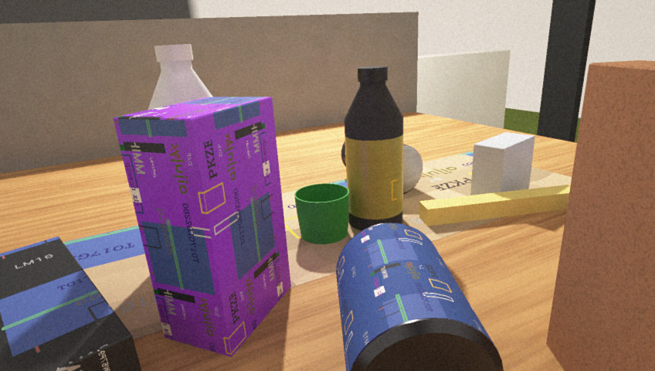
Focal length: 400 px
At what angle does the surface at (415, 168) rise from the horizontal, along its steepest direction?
90°
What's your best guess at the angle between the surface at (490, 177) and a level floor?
90°
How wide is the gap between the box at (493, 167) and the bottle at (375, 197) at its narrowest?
101 mm
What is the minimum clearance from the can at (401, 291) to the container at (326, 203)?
109 mm
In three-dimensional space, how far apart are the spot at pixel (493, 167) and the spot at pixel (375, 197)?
155 mm
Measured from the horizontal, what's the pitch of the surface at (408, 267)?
1°
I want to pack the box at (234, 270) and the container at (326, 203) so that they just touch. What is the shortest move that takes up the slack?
73 mm
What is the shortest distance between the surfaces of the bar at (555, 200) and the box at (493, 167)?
4 mm
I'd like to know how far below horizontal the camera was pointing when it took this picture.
19°
